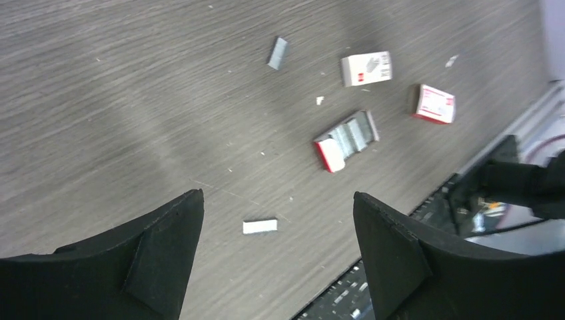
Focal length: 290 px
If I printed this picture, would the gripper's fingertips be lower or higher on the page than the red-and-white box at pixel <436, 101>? lower
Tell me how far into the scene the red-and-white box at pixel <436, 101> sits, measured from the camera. 360mm
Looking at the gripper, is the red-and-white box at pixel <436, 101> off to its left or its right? right
